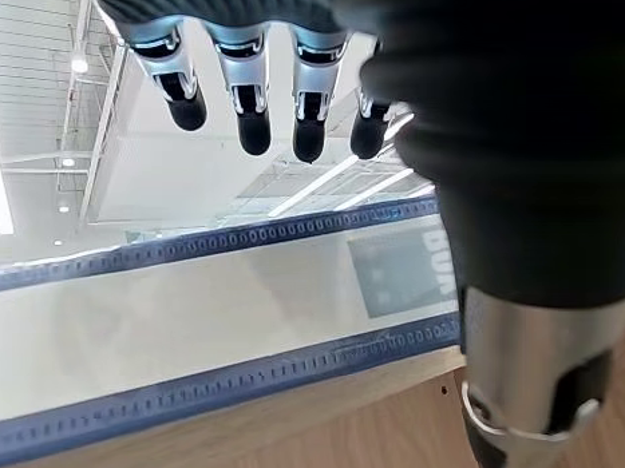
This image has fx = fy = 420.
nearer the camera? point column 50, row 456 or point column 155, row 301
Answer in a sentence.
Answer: In the comparison between point column 50, row 456 and point column 155, row 301, the closer to the camera is point column 50, row 456.
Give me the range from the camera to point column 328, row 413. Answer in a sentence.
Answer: The distance from the camera to point column 328, row 413 is 99 mm.
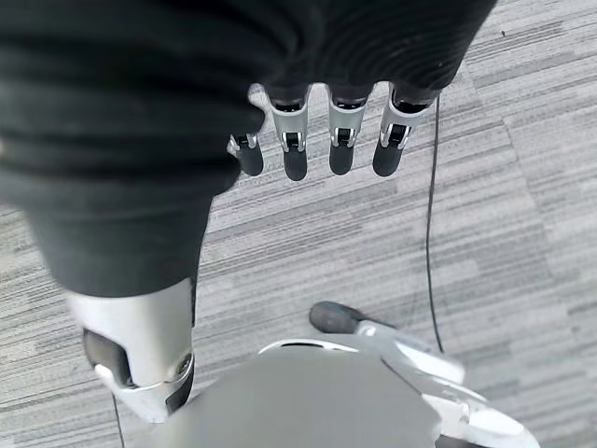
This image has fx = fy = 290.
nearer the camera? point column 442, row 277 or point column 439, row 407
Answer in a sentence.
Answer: In the comparison between point column 442, row 277 and point column 439, row 407, the closer to the camera is point column 439, row 407.
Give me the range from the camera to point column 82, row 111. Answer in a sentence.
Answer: The distance from the camera to point column 82, row 111 is 44 mm.
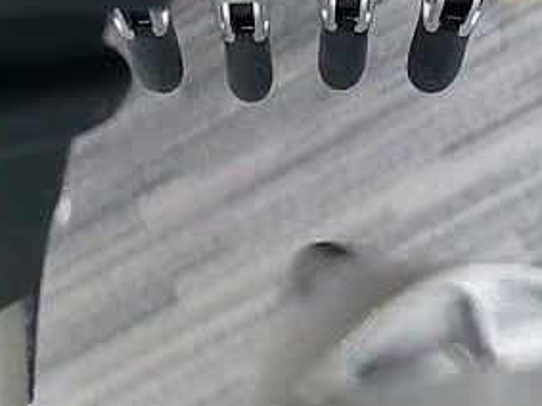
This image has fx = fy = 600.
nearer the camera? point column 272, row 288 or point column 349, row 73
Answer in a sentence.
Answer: In the comparison between point column 272, row 288 and point column 349, row 73, the closer to the camera is point column 349, row 73.
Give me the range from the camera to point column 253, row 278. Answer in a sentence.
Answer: The distance from the camera to point column 253, row 278 is 564 mm.
